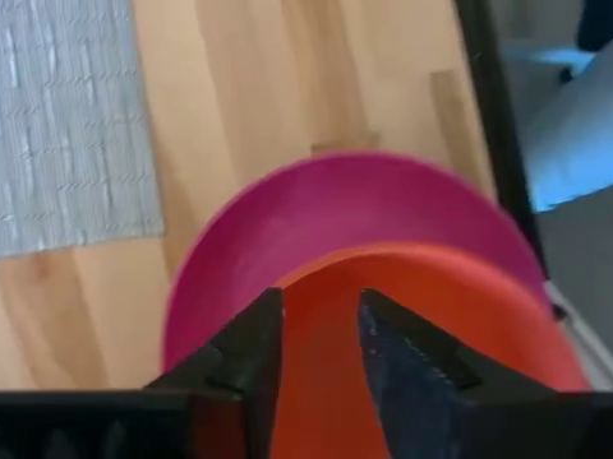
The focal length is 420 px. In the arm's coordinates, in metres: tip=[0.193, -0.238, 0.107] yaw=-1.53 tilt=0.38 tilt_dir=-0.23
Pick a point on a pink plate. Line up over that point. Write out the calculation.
Pink plate: pixel (253, 218)
Going straight down, the gripper lands at: (282, 274)
Error right in the image ≈ -0.015 m
Error up in the image ≈ 0.029 m
Image right, in the arm's axes = (cos(yaw), sin(yaw)) = (cos(-1.53), sin(-1.53)) = (0.041, -0.999)
Image up, in the arm's axes = (-sin(yaw), cos(yaw)) = (0.999, 0.041)
Move = error right * image right + error up * image up = -0.015 * (0.041, -0.999) + 0.029 * (0.999, 0.041) = (0.028, 0.016) m
New position = tip + move = (0.193, -0.238) + (0.028, 0.016) = (0.221, -0.222) m
Distance to move = sqrt(0.028^2 + 0.016^2) = 0.032 m
Lined up before the move (within 0.02 m)? 0.032 >= 0.02, so no
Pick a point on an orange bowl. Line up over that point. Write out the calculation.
Orange bowl: pixel (466, 301)
Going straight down, the gripper lands at: (282, 274)
Error right in the image ≈ 0.095 m
Error up in the image ≈ -0.015 m
Image right, in the arm's axes = (cos(yaw), sin(yaw)) = (cos(-1.53), sin(-1.53)) = (0.041, -0.999)
Image up, in the arm's axes = (-sin(yaw), cos(yaw)) = (0.999, 0.041)
Move = error right * image right + error up * image up = 0.095 * (0.041, -0.999) + (-0.015) * (0.999, 0.041) = (-0.011, -0.096) m
New position = tip + move = (0.193, -0.238) + (-0.011, -0.096) = (0.182, -0.334) m
Distance to move = sqrt((-0.011)^2 + (-0.096)^2) = 0.097 m
Lined up before the move (within 0.02 m)? 0.097 >= 0.02, so no
